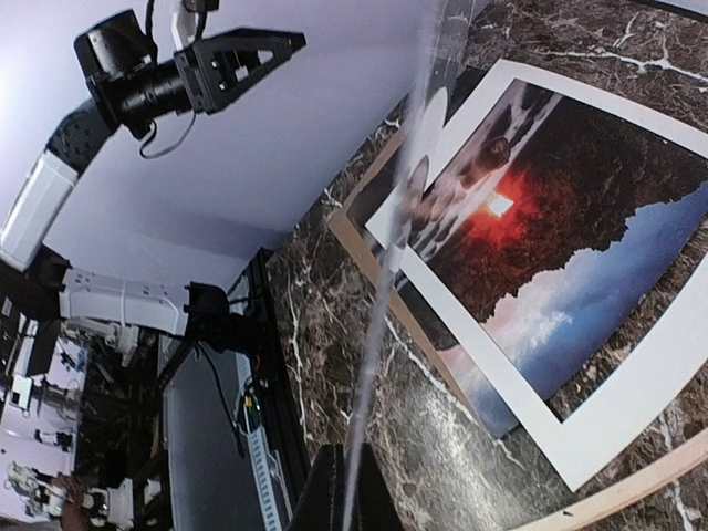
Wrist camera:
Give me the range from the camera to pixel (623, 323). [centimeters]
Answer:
23.9 centimeters
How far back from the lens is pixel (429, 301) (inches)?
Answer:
15.4 inches
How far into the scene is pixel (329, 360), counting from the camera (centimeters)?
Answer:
48.4 centimeters
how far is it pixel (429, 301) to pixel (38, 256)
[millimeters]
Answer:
509 millimeters
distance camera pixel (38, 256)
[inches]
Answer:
15.8 inches
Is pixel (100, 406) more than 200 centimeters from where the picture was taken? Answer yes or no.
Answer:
yes
